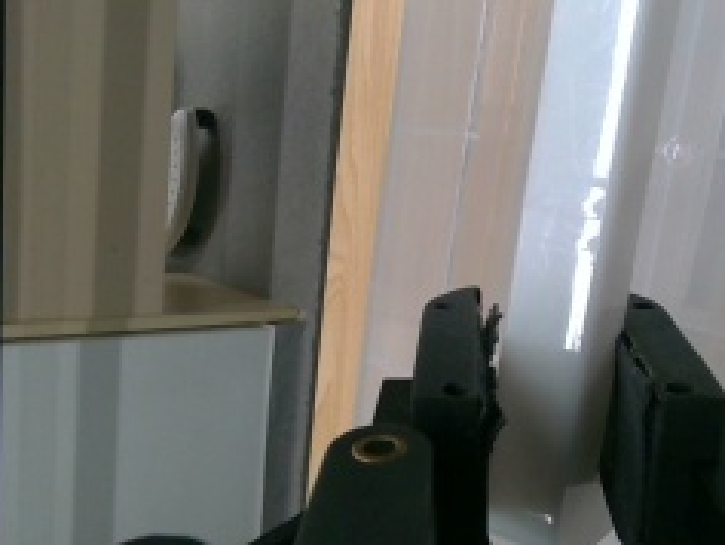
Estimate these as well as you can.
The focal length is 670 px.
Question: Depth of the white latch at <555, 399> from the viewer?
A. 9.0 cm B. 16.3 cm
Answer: A

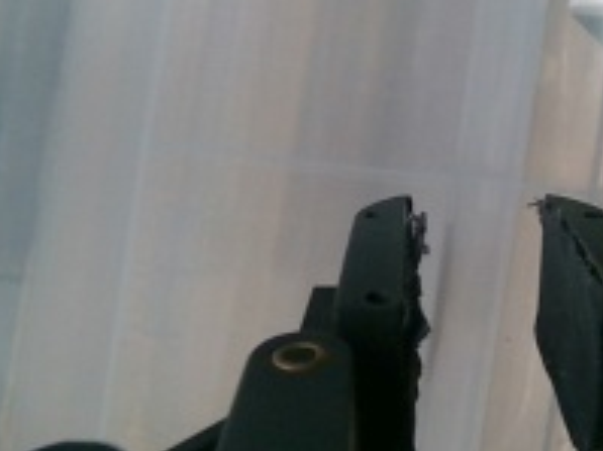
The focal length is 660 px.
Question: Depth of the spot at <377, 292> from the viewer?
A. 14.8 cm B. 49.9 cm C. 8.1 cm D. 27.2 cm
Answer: C

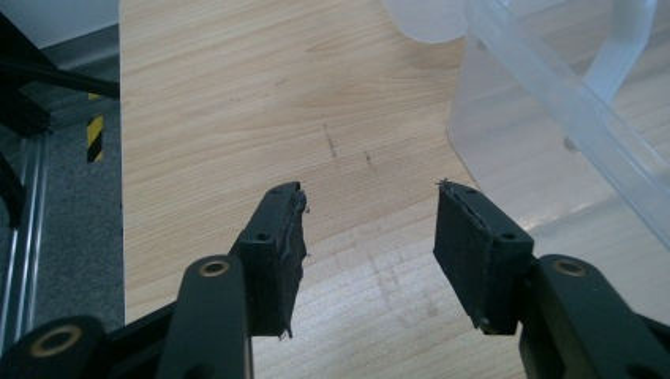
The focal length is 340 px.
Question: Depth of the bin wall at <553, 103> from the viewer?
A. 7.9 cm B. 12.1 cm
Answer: B

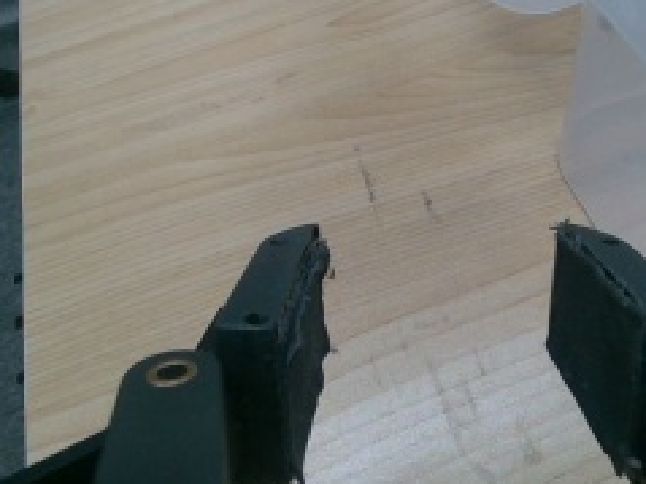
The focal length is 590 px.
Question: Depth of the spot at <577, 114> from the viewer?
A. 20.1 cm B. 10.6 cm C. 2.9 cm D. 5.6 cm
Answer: A

